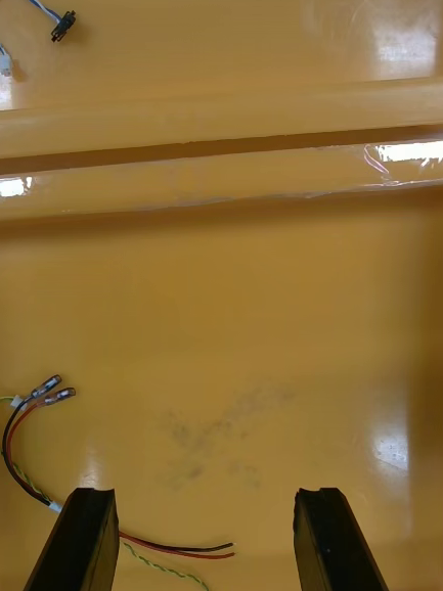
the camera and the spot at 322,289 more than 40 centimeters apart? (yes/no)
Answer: no
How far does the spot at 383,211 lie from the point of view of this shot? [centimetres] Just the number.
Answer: 21.1
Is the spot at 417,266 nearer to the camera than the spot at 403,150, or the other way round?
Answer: spot at 403,150
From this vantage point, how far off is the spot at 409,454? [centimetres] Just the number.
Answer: 24.7
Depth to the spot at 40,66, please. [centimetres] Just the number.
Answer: 18.4
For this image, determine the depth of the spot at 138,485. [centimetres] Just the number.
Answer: 24.2
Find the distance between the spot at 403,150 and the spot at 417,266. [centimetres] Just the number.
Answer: 9.4
